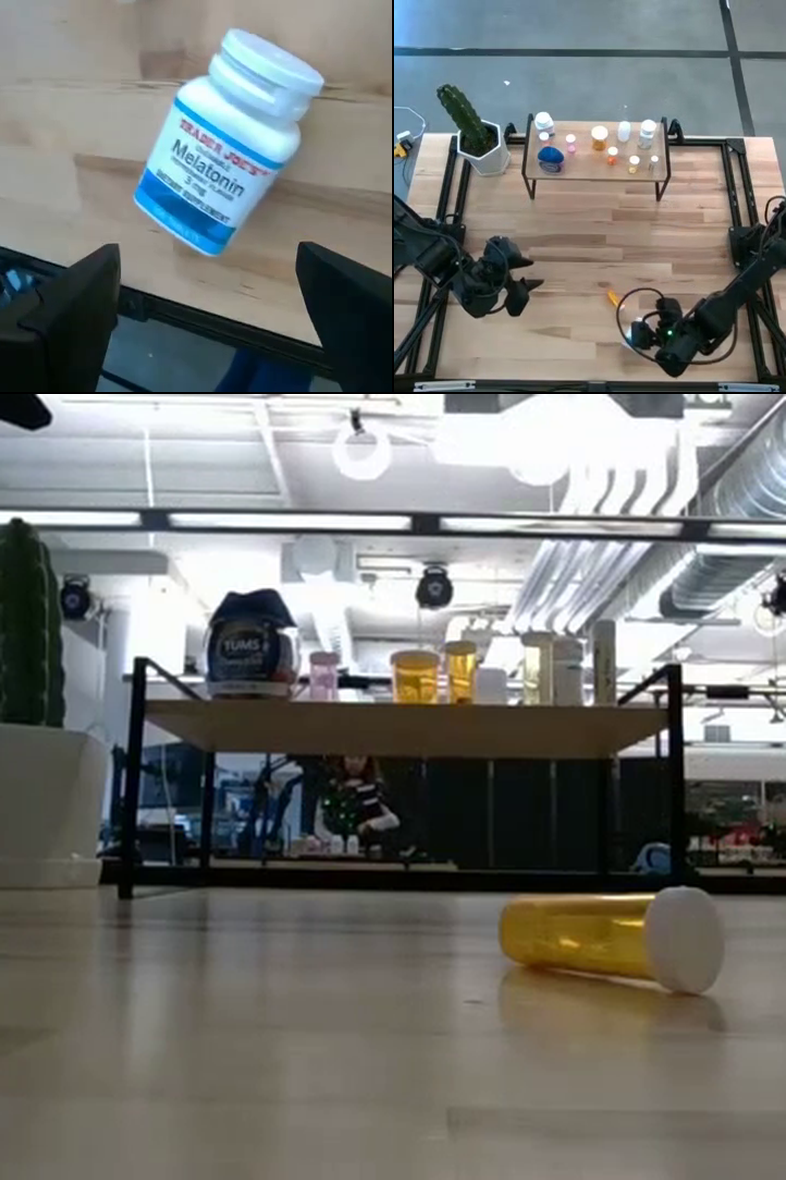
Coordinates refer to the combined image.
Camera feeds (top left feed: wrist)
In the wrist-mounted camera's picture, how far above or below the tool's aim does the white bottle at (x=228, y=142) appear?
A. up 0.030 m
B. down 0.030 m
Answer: A. up 0.030 m
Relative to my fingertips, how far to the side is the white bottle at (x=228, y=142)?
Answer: Right 0.007 m.
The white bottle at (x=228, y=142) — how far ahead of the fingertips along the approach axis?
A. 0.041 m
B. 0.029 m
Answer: B. 0.029 m
